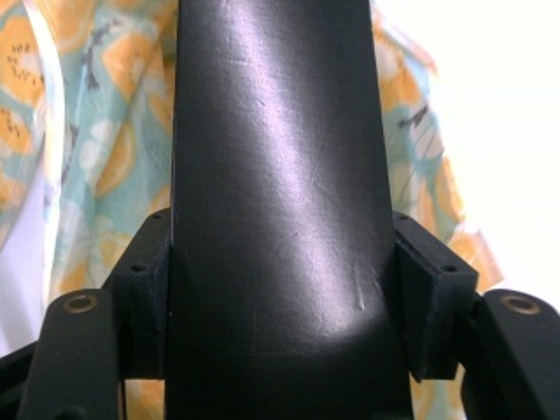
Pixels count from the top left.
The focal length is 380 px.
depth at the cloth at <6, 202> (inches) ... 7
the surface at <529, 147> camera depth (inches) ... 11
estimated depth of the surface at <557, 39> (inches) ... 12
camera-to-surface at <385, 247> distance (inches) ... 3
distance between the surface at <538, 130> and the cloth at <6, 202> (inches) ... 13
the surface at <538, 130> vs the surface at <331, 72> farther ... surface at <538, 130>
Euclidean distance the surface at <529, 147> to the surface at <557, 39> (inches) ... 4
